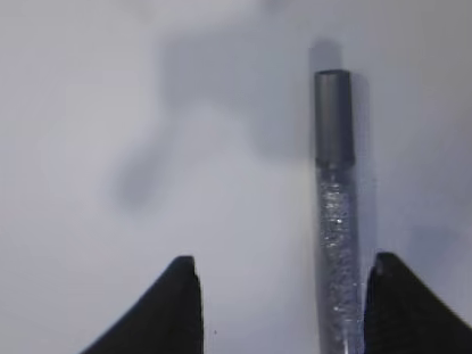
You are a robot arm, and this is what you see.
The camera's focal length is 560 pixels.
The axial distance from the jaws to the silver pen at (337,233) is 6.5 centimeters.
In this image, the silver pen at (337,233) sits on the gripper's right.
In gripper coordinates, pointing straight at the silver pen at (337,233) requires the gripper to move down.
